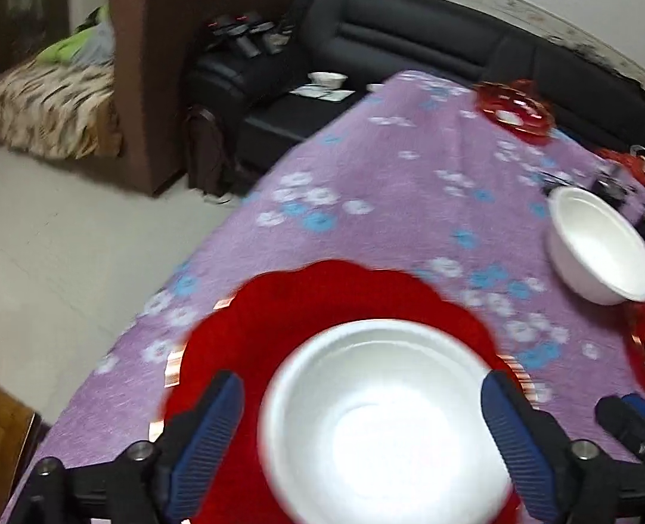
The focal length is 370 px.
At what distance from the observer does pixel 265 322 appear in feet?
0.67

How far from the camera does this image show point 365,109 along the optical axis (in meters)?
0.48

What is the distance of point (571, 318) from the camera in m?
0.29

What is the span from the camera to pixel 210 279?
25.9 centimetres

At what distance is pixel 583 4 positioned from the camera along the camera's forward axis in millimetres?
991

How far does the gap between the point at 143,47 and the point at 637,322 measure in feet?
4.33

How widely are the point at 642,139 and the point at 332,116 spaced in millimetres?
1315

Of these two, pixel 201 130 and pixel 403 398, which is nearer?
pixel 403 398

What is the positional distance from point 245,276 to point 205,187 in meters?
1.29

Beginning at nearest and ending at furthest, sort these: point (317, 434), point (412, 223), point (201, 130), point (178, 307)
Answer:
point (317, 434) → point (178, 307) → point (412, 223) → point (201, 130)

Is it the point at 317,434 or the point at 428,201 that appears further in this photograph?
the point at 428,201

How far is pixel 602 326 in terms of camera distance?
0.947ft

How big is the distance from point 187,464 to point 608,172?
566 mm

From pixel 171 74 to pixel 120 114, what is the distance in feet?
0.79

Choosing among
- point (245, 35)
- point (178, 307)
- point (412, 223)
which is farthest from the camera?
point (245, 35)

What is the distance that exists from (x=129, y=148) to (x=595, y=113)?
6.068 feet

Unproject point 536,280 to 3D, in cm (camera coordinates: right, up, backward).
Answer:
(20.9, -1.7, -31.8)

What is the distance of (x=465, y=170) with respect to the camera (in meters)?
0.42

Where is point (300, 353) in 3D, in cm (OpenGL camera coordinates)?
(-1.1, -4.5, -17.8)

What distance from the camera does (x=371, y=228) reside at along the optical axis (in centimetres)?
31.9

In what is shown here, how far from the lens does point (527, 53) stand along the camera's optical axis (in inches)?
43.94

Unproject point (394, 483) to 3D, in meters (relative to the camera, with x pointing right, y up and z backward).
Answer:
(0.032, -0.106, -0.150)

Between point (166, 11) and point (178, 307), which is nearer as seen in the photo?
point (178, 307)
